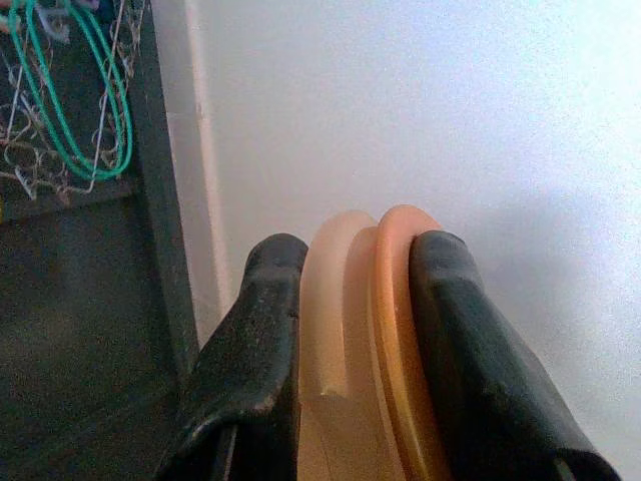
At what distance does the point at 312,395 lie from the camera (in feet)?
0.223

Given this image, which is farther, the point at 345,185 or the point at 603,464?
the point at 345,185

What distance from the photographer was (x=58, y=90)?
514 mm

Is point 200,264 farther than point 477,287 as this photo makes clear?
Yes

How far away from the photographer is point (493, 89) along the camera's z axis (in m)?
0.336

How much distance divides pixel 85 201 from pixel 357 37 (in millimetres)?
458

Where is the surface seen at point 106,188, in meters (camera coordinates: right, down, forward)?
(-0.328, -0.076, 0.615)

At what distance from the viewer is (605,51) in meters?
0.281

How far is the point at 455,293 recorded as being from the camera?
0.220 feet

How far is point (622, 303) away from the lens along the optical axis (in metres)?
0.326

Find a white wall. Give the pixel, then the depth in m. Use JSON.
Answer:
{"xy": [452, 120], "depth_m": 0.367}

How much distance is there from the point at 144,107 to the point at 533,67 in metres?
0.529

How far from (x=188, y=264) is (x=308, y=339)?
2.484 feet

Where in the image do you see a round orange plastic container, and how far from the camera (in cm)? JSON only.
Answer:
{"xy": [371, 340], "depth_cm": 7.1}

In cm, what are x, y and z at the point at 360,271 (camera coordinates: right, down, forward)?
(0.7, 0.6, 8.2)

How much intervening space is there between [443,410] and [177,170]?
70.2cm

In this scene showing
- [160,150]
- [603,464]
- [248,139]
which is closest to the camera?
[603,464]

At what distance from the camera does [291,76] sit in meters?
0.471

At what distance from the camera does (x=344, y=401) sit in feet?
0.218
